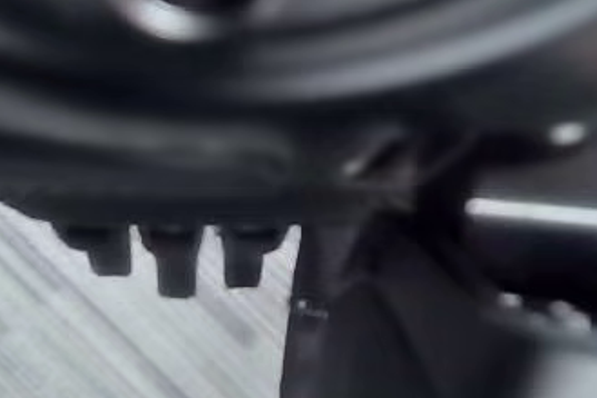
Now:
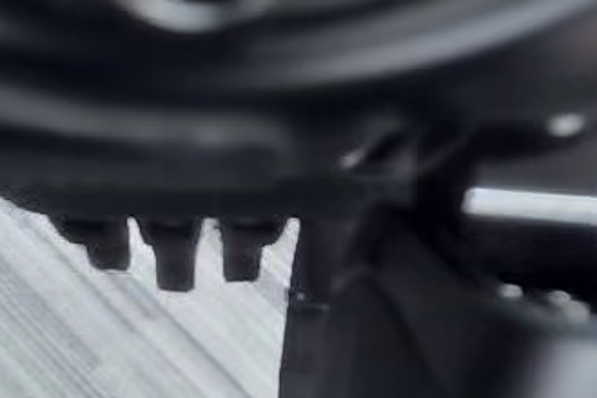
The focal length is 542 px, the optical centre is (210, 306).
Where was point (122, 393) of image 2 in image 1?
[28, 357]
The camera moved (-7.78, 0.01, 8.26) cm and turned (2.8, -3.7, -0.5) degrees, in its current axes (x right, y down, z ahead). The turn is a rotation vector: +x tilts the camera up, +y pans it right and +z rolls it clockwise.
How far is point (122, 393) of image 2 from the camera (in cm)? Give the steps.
Match in image 1: (28, 357)
Lens distortion: small
With the camera's turn undone = (28, 357) rotated by (-2.8, 3.7, 0.5) degrees = (65, 381)
Disparity in x = 65 - 122 = -57 px
Pixels from centre = 65 - 210 = -145 px
Depth = (focal length · move right - pixels from centre · move ahead) / disparity = (542 · (-7.78) - (-145) · 8.26) / (-57) = (-4216.76 - (-1197.7)) / (-57) = -3019.06 / (-57) = 53.0 cm
